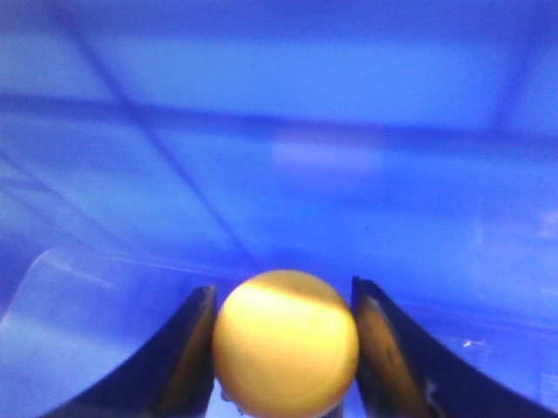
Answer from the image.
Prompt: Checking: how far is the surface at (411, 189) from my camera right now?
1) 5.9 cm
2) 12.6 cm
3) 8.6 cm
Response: 3)

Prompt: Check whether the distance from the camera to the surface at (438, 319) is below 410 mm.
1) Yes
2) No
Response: 1)

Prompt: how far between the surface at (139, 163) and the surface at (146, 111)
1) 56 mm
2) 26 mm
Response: 2)

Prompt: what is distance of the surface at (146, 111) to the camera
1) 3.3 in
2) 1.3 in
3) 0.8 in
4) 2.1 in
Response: 1)

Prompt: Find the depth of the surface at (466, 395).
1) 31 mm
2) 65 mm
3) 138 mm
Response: 2)

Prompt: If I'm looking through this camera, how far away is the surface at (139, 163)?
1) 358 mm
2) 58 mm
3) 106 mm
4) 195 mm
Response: 3)

